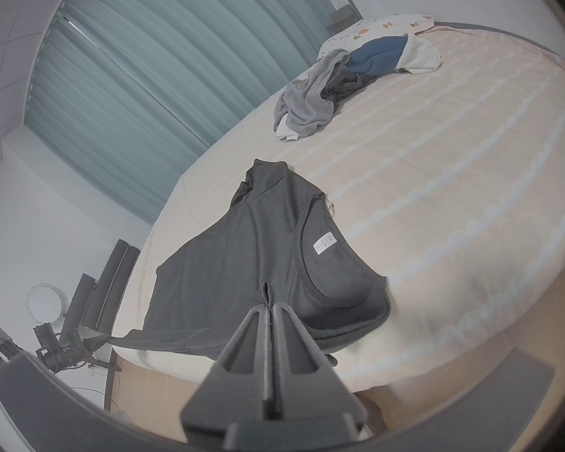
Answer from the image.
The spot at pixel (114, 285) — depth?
60.0 inches.
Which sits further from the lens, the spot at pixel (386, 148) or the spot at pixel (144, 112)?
The spot at pixel (144, 112).
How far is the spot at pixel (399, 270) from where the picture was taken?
6.6 inches.
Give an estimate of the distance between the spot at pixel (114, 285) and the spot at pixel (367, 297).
101.5 inches.
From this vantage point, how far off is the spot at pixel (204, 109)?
51.4 inches.
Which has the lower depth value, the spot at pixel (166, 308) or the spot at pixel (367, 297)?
The spot at pixel (367, 297).
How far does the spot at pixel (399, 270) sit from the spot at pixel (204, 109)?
70.3 inches.
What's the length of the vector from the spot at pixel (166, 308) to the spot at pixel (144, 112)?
72.7 inches.
